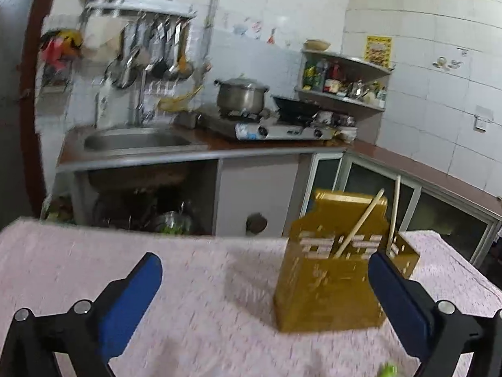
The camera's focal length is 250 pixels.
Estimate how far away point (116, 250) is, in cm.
35.4
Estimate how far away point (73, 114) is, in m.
0.974
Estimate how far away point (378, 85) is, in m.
1.769
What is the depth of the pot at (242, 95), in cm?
123.9
